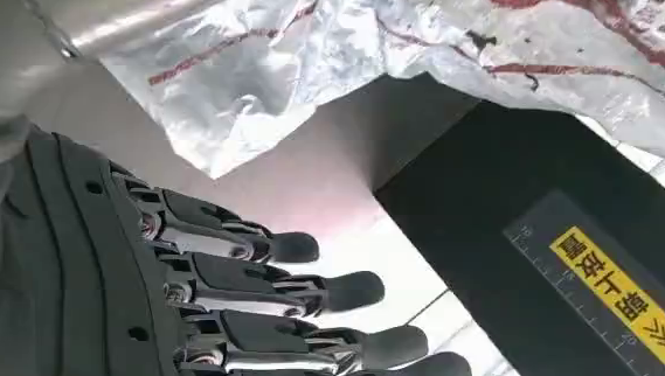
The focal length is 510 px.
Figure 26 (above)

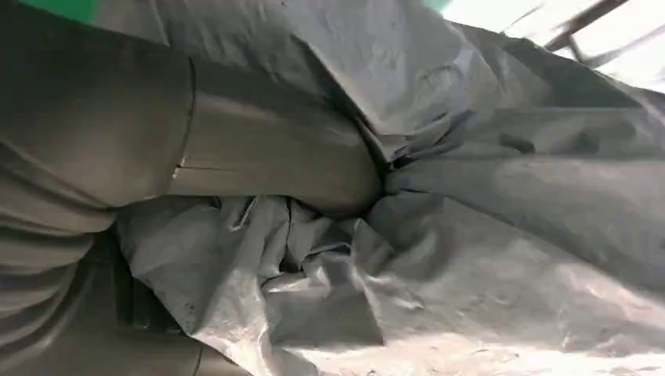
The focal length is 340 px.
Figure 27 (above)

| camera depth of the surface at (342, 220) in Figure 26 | 398 mm |
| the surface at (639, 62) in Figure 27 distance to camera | 1712 mm |
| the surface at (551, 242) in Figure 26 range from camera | 323 mm |
